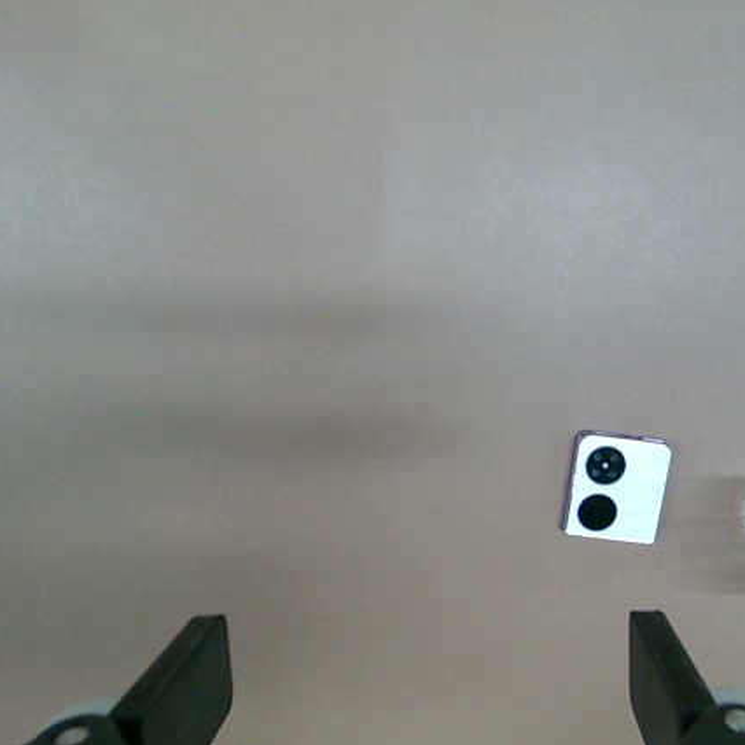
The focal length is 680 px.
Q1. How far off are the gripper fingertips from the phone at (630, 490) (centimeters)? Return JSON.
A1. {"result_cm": 40.0}

